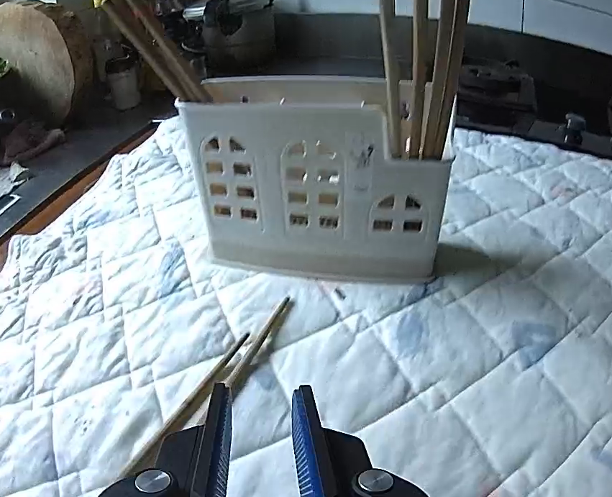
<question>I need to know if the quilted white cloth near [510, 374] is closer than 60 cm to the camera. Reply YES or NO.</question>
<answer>YES</answer>
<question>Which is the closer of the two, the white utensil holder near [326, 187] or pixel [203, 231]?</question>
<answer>the white utensil holder near [326, 187]</answer>
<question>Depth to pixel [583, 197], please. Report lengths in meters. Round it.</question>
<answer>~0.45 m</answer>
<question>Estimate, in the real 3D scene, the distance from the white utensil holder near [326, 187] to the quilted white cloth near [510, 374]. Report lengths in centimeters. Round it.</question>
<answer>~18 cm</answer>
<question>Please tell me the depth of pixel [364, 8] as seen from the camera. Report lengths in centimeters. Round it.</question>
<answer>~102 cm</answer>
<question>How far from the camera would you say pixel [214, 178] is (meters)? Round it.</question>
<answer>~0.32 m</answer>
